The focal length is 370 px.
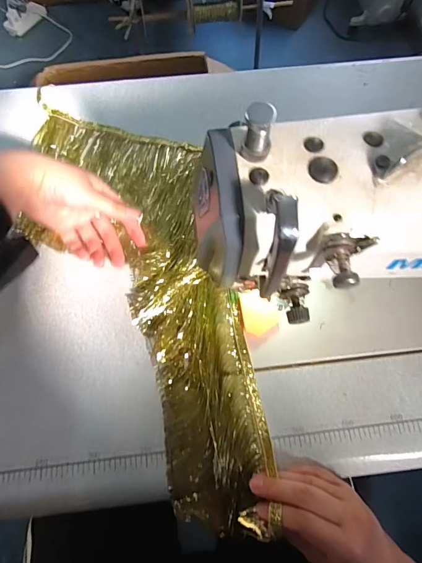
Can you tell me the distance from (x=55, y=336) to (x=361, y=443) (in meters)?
0.336

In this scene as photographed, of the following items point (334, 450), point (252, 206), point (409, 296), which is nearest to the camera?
point (252, 206)

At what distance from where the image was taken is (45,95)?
1.642 feet

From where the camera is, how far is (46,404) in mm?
382

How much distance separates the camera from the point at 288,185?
0.686ft

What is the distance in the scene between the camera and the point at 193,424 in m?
0.369

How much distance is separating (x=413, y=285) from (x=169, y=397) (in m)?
0.299

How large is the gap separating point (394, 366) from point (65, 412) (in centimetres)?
34.6

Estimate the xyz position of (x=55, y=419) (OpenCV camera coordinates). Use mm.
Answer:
(-158, 140, 376)

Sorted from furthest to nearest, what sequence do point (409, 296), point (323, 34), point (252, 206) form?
point (323, 34), point (409, 296), point (252, 206)

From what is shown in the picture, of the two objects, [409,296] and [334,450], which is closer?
[334,450]

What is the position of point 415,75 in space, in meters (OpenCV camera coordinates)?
(0.288, -0.291, 0.523)

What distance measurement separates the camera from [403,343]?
405 mm

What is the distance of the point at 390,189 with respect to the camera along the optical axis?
20.9 cm

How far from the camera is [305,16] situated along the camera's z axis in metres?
1.656

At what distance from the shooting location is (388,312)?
1.367 feet

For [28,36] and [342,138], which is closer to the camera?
[342,138]

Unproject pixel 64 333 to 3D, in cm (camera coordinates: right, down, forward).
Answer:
(-15.9, 5.6, 40.4)

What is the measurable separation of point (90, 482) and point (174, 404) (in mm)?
106

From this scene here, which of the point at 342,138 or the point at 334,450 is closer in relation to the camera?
the point at 342,138

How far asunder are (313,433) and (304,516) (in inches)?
3.10

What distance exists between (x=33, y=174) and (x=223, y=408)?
293 mm

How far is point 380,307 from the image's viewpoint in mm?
417
